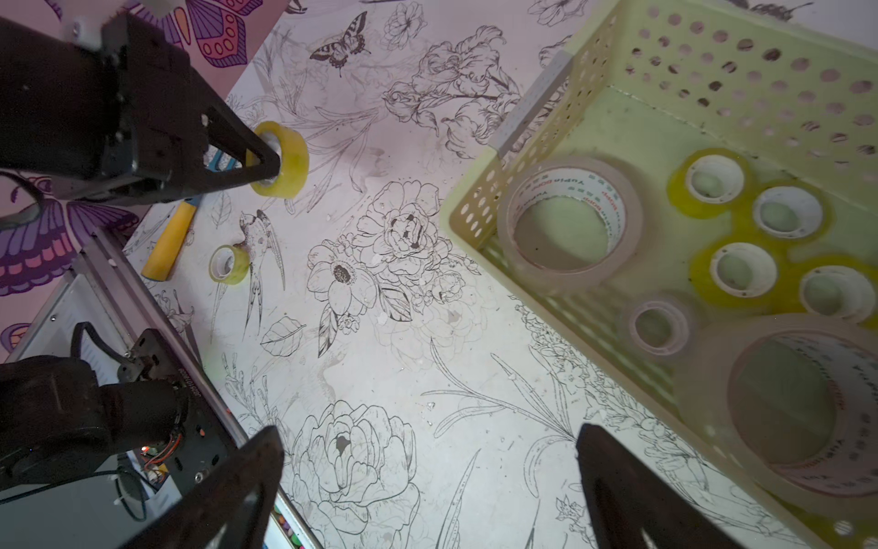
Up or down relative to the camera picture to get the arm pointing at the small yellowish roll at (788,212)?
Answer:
up
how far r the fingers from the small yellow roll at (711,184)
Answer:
about 28.6 centimeters
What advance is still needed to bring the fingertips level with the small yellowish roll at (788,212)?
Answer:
about 15.5 centimeters
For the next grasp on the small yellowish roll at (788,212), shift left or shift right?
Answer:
right
